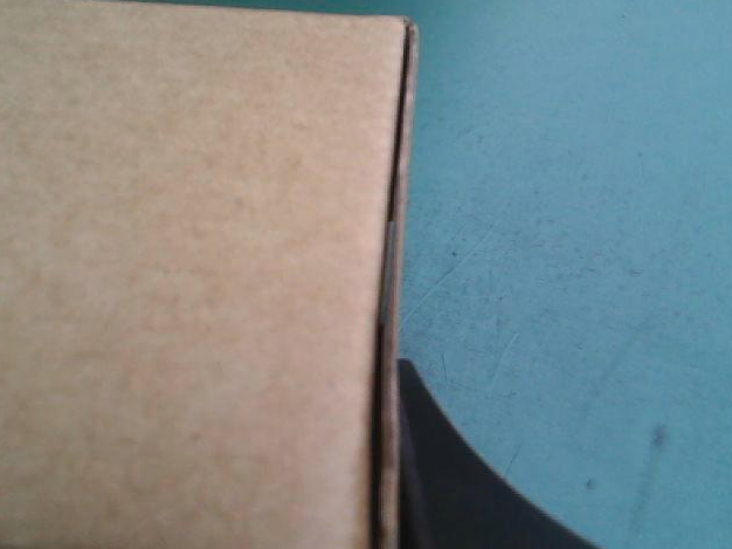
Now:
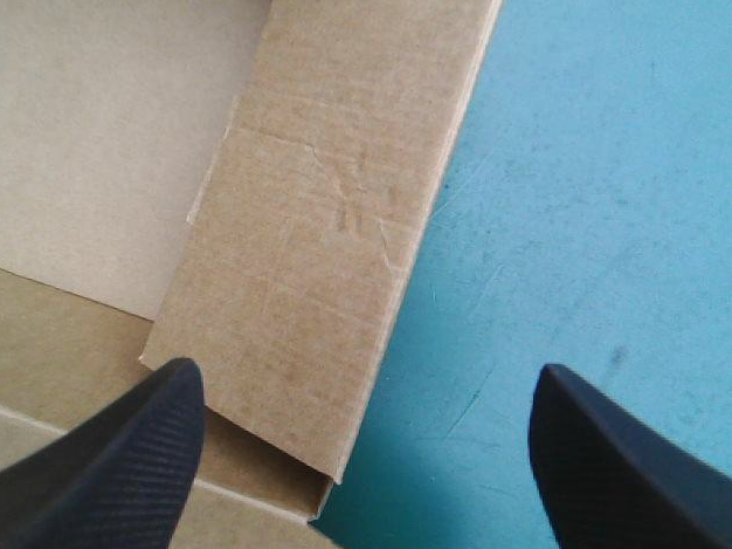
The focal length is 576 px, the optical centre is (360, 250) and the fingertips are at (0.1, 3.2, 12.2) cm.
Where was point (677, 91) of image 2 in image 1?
[667, 177]
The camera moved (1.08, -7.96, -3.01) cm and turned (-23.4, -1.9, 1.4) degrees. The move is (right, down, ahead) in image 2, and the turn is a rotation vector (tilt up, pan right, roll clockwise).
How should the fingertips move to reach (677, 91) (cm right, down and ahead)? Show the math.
In image 1: (667, 177)
Lens distortion: small
Corrected for the turn = (667, 177) rotated by (23.4, 1.9, -1.4) degrees = (738, -105)
Parallax in y = -105 − 91 = -196 px
Pixels from centre = -105 − 250 = -355 px
Depth = (focal length × move down − pixels from centre × move ahead) / parallax = (576 × (-7.96) − (-355) × (-3.01)) / (-196) = (-4584.96 − 1068.55) / (-196) = -5653.51 / (-196) = 28.8 cm
Right of the camera ≈ 15.6 cm
Down from the camera ≈ -7.8 cm
From the fingertips = (right, down, depth) − fingertips = (15.6, -7.8, 28.8) − (0.1, 3.2, 12.2) = (15.5, -11.0, 16.6) cm
Would the fingertips close on that exact spot? no
